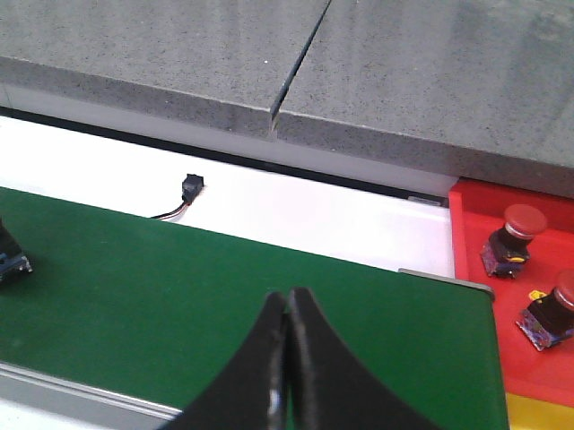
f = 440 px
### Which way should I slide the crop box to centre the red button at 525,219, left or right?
Right.

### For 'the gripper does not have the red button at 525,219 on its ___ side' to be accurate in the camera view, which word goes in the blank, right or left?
Left.

